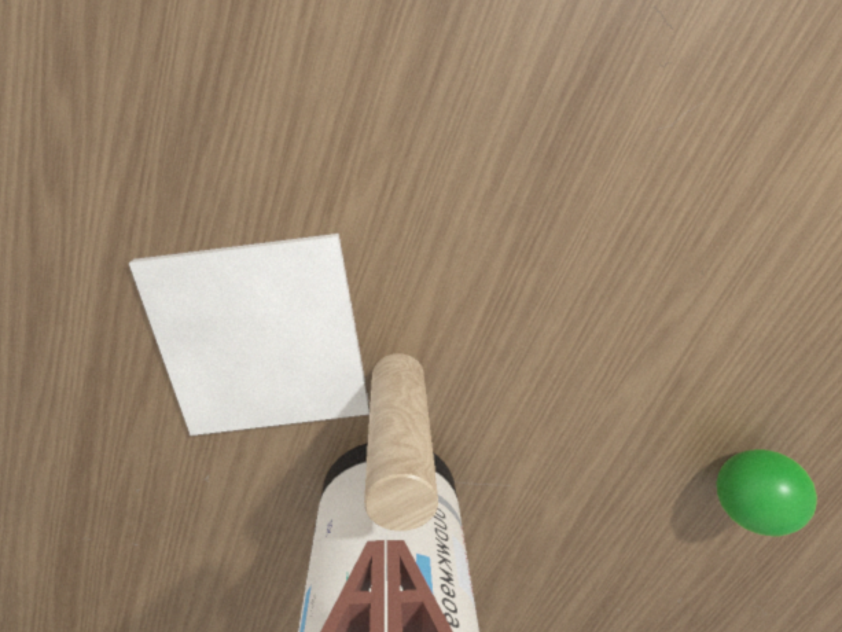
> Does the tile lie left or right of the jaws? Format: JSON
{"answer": "left"}
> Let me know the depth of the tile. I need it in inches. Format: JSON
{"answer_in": 9.0}
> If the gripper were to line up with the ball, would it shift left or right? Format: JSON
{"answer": "right"}
